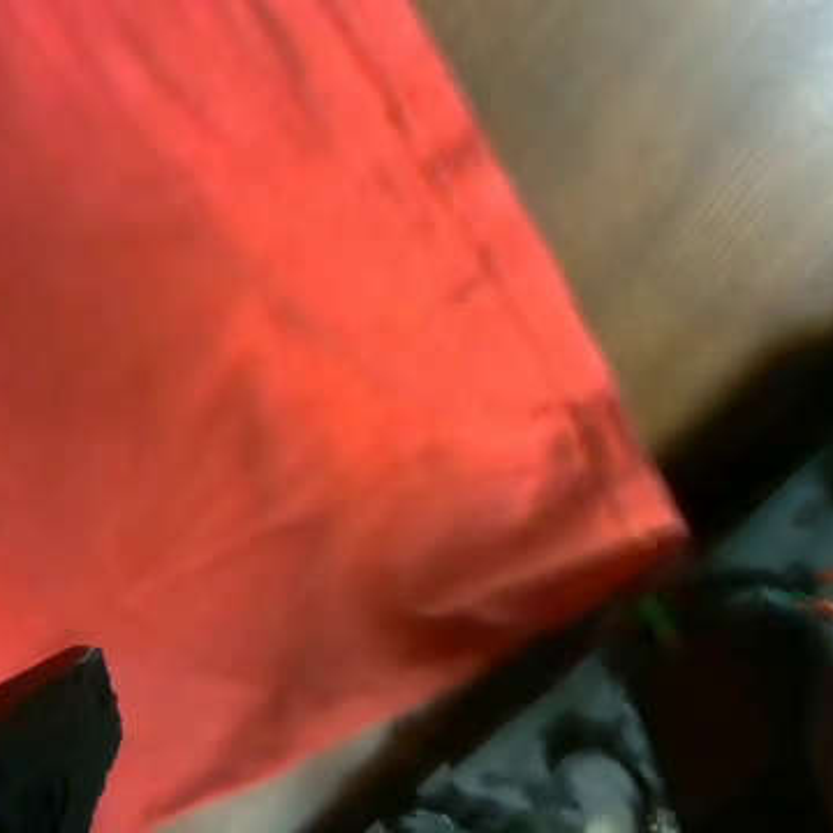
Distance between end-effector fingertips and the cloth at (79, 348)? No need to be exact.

14 centimetres

